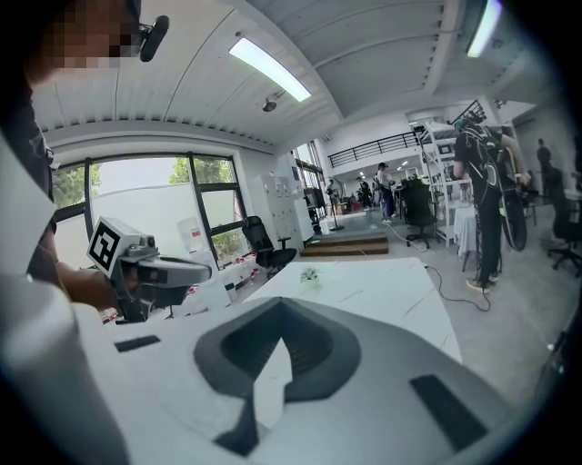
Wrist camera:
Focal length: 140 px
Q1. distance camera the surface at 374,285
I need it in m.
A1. 0.43

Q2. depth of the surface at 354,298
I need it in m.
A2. 0.40

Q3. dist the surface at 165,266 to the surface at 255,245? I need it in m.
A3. 1.91

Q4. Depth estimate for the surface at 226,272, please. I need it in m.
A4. 2.01

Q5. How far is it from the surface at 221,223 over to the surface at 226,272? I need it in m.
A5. 1.00

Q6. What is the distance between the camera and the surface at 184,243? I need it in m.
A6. 1.51

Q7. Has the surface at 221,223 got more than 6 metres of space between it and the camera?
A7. No.

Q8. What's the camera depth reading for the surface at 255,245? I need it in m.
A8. 2.03

